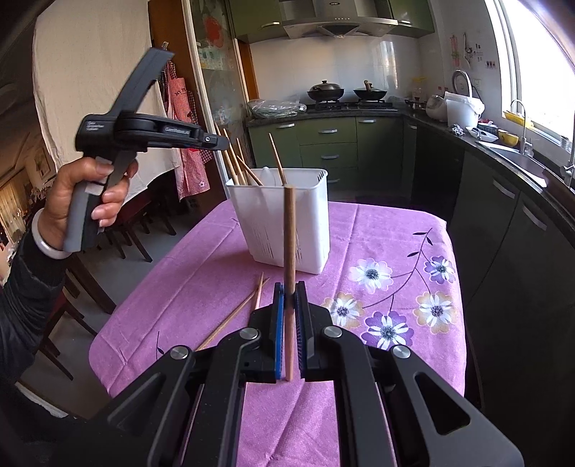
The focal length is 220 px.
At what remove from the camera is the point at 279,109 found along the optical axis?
1.593 meters

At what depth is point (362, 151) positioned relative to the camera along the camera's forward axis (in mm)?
1643

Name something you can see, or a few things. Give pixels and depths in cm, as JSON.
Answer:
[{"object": "holder", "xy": [309, 215], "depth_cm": 28.4}, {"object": "upright wooden chopstick", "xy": [289, 233], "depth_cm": 11.3}]

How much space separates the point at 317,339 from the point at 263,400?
201 mm

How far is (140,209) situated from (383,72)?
2.595 meters

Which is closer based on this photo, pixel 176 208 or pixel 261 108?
pixel 261 108

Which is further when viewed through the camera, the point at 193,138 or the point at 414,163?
the point at 414,163

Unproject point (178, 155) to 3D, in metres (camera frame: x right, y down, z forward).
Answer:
(-0.645, -0.493, 1.159)

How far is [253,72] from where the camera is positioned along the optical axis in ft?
5.742

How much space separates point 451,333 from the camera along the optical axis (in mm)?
217

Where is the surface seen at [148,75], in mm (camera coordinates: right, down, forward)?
(-127, -150, 133)

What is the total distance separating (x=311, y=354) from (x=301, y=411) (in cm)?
19.1

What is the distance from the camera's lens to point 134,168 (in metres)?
0.191

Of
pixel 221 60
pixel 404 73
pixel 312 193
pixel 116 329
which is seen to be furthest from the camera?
pixel 404 73

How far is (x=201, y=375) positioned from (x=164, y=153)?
1.417 metres

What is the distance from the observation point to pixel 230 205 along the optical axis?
61.2 centimetres

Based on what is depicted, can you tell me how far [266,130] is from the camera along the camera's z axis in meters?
1.654

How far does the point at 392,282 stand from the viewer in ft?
1.026
